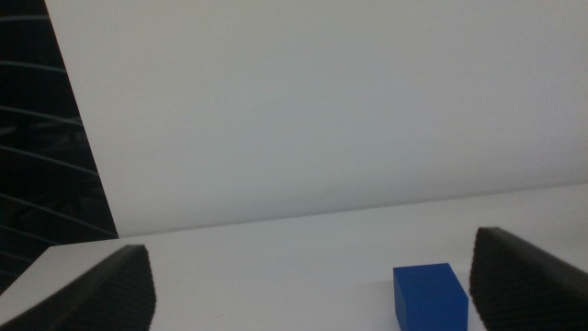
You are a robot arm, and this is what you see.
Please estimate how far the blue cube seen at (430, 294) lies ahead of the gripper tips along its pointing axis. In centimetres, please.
17.0 centimetres
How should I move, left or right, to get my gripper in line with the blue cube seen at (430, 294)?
right
